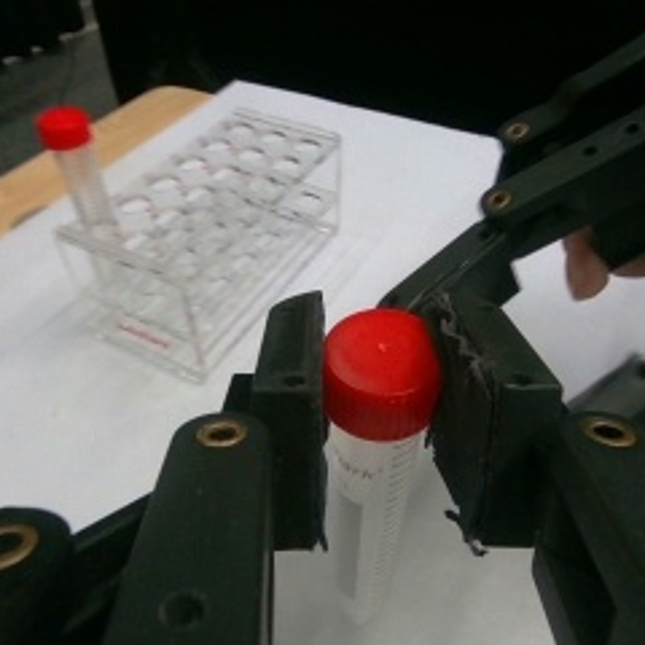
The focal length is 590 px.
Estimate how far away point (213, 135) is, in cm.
35.7
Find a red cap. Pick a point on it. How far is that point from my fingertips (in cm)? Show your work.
Where the fingertips would meet: pixel (374, 362), depth: about 11.4 cm
Red cap: pixel (382, 366), depth: about 8.3 cm
Forward = object depth - fingertip depth = 8.3 - 11.4 = -3.1 cm
Right of the fingertips: about -0.1 cm
Down from the fingertips: about -0.1 cm
Straight-line distance = sqrt(forward^2 + right^2 + down^2) = sqrt((-3.1)^2 + (-0.1)^2 + (-0.1)^2) = 3.1 cm
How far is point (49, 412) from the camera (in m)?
0.297
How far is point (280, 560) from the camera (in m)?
0.244
